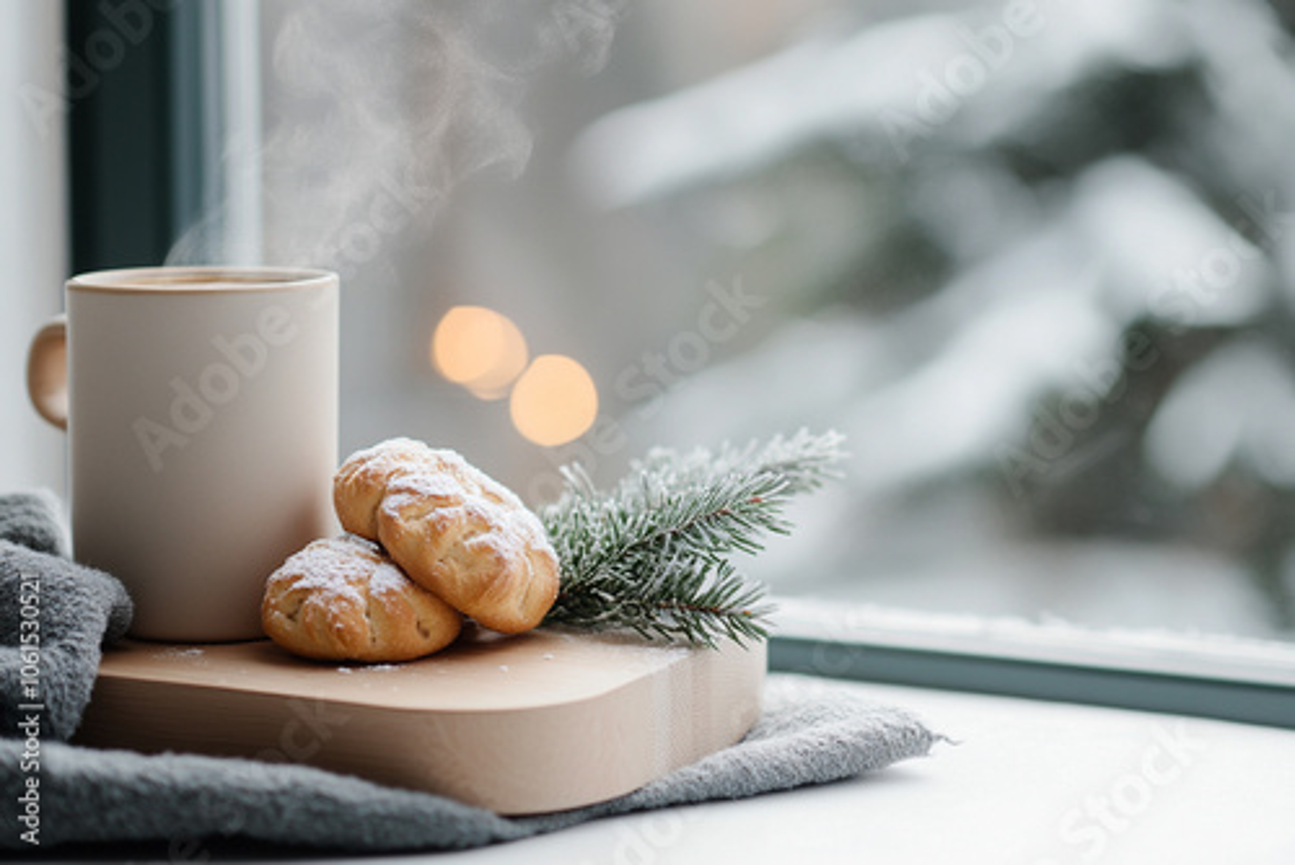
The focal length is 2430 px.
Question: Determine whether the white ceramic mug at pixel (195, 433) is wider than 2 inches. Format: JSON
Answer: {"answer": true}

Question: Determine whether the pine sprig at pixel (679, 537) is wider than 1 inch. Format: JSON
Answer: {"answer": true}

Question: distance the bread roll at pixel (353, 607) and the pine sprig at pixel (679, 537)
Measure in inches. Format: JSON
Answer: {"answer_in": 4.4}

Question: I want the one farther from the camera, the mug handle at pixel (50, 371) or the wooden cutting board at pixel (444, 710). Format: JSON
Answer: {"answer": "mug handle"}

